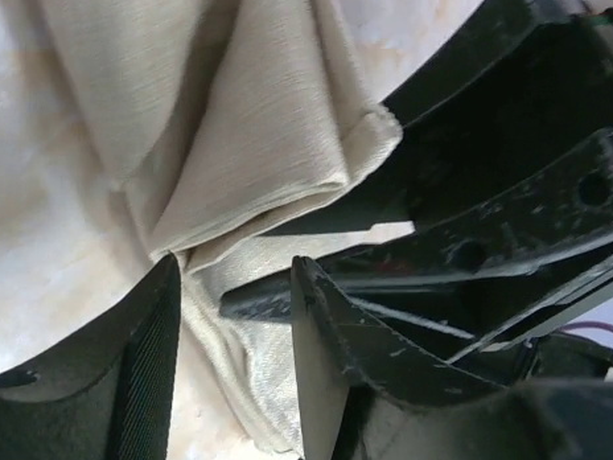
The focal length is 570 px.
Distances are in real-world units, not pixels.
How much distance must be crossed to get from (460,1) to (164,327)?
0.999 feet

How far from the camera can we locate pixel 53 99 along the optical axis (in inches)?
5.44

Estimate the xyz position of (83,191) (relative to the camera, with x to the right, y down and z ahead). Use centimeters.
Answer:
(-6.4, -1.1, 15.7)

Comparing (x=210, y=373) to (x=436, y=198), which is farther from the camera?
(x=210, y=373)

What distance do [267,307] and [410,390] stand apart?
0.110m

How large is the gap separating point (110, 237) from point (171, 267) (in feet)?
0.164

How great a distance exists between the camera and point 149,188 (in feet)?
0.541

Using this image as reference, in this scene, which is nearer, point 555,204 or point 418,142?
point 555,204

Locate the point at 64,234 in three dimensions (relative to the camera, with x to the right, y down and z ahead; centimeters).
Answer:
(-6.9, 0.1, 15.6)

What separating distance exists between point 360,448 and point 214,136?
10.4cm

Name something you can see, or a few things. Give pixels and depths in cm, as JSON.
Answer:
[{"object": "narrow tapered case", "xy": [194, 38], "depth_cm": 15.2}]

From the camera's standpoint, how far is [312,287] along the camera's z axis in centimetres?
12.1

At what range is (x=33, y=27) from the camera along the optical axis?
0.416 feet

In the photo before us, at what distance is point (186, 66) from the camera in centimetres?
15.4

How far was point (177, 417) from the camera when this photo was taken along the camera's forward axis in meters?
0.241

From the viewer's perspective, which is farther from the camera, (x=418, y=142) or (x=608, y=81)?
(x=418, y=142)

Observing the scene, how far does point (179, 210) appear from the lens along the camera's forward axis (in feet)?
0.521

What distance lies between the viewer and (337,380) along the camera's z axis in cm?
8.2
